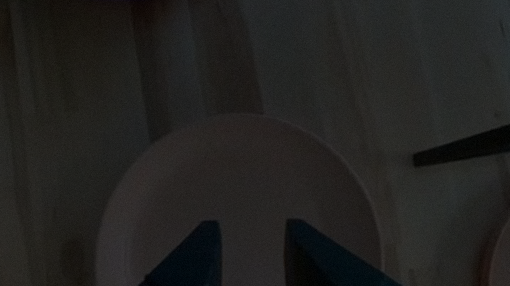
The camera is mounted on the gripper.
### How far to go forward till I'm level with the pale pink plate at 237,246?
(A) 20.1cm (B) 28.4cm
A

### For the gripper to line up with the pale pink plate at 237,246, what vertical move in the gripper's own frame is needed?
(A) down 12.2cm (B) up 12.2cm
A

